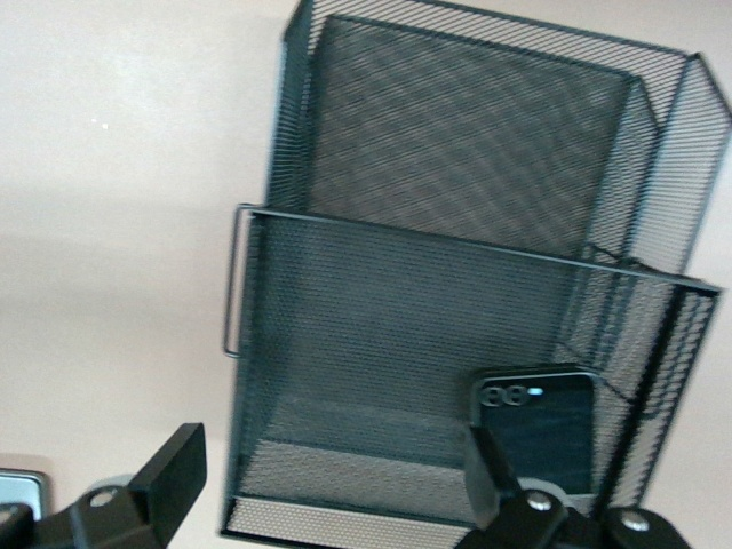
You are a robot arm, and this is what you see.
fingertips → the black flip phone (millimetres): 143
